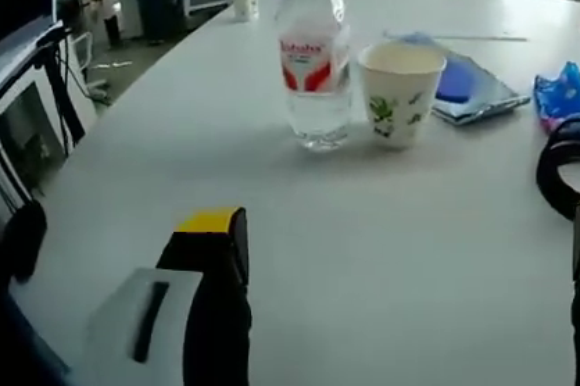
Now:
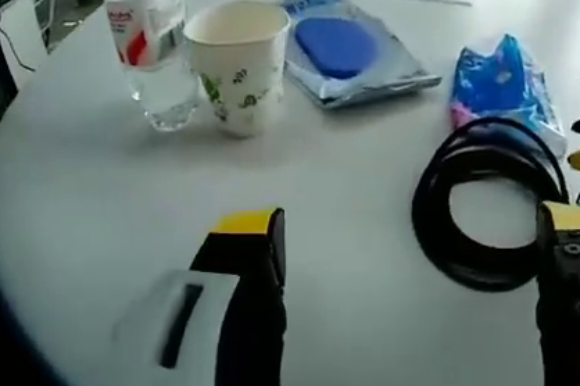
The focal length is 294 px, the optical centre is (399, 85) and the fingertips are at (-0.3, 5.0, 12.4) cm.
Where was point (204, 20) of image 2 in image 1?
[375, 55]
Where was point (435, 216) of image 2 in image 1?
[556, 184]
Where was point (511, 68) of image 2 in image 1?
[575, 86]
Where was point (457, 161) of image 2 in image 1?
[557, 151]
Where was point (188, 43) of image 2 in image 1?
[365, 73]
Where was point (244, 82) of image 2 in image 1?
[417, 103]
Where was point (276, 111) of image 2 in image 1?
[422, 128]
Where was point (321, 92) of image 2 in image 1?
[452, 112]
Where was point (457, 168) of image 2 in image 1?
[558, 156]
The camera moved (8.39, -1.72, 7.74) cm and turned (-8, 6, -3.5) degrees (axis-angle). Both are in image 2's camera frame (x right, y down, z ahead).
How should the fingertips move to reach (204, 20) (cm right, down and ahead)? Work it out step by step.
Match in image 1: (375, 55)
Lens distortion: too large to triangulate
Depth ≈ 17.0 cm
Right of the camera ≈ -13.8 cm
Down from the camera ≈ -4.6 cm
From the fingertips = (right, down, depth) − fingertips = (-13.8, -4.6, 17.0) − (-0.3, 5.0, 12.4) = (-13.5, -9.6, 4.6) cm
Between the fingers? no
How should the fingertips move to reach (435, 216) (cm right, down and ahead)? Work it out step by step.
Match in image 1: (556, 184)
Lens distortion: too large to triangulate
Depth ≈ 15.9 cm
Right of the camera ≈ 2.1 cm
Down from the camera ≈ 7.7 cm
From the fingertips = (right, down, depth) − fingertips = (2.1, 7.7, 15.9) − (-0.3, 5.0, 12.4) = (2.4, 2.7, 3.5) cm
Between the fingers? no
